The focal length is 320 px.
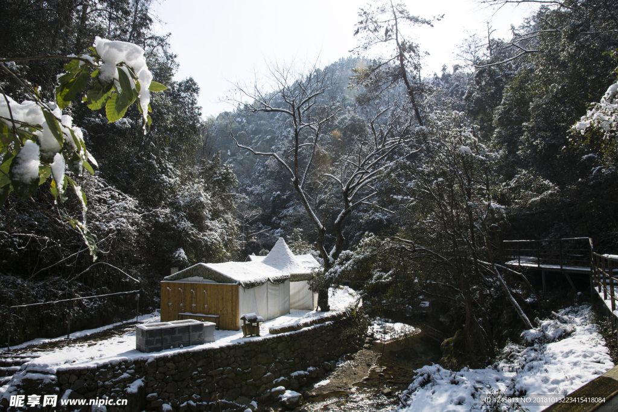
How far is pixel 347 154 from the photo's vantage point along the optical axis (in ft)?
51.9

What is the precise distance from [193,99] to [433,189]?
1453 centimetres

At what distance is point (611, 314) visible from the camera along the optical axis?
5.01 metres

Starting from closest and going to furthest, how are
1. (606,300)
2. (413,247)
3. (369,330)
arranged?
(606,300)
(413,247)
(369,330)

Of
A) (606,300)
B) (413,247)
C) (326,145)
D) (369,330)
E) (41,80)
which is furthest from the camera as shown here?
(326,145)

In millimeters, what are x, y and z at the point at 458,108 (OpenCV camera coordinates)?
(10461, -6847, 22625)

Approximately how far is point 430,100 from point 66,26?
12.3m

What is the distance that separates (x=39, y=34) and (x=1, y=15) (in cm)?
93

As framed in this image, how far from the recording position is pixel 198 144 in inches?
696

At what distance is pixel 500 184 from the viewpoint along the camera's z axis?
8.34 metres

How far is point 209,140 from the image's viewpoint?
3138 centimetres

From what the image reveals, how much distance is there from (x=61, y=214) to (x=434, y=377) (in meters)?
6.93

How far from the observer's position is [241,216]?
27.5 meters

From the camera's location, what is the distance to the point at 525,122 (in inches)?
533

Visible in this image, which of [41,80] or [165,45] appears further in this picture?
[165,45]

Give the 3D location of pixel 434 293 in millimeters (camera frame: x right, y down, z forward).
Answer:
(3286, 2296, 8477)

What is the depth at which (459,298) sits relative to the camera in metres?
8.30

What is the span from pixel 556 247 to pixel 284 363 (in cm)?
1169

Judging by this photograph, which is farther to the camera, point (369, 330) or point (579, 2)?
point (369, 330)

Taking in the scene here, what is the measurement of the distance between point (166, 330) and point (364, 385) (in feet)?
17.0

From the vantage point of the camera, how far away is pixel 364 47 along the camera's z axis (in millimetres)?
11109

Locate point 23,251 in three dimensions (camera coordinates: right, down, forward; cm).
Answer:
(-805, 128, 912)

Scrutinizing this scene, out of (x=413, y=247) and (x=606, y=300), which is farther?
(x=413, y=247)
